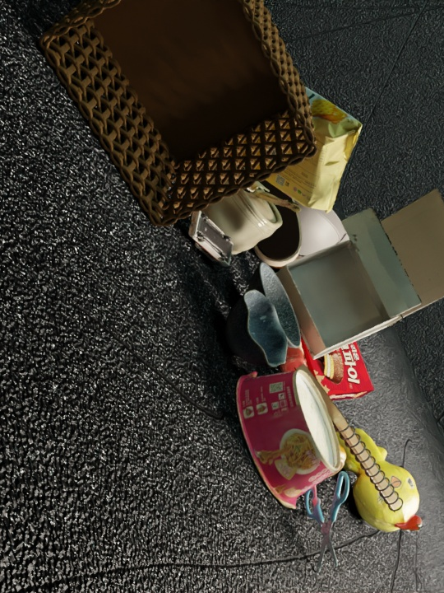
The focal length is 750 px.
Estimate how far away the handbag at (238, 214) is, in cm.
120.9
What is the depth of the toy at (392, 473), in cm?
130.0
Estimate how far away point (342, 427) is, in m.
1.140
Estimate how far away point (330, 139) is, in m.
1.091
